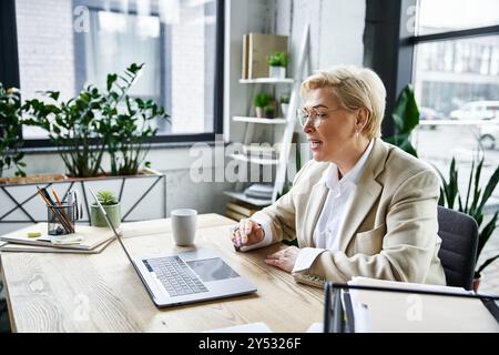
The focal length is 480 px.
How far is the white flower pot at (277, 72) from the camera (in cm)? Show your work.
Endpoints: (268, 72), (286, 72)
Physical size ≈ 11.6 cm
Apparent size = 286 - 268 = 18 px
Depth = focal length × physical size / apparent size = 480 × 11.6 / 18 = 309.3 cm
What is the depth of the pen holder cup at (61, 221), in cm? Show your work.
Endpoints: (55, 204), (55, 235)
Physical size ≈ 10.1 cm
Apparent size = 235 - 204 = 31 px
Depth = focal length × physical size / apparent size = 480 × 10.1 / 31 = 156.4 cm
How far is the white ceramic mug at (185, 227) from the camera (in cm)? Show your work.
Endpoints: (183, 208), (183, 246)
Physical size ≈ 12.0 cm
Apparent size = 246 - 208 = 38 px
Depth = focal length × physical size / apparent size = 480 × 12.0 / 38 = 151.6 cm
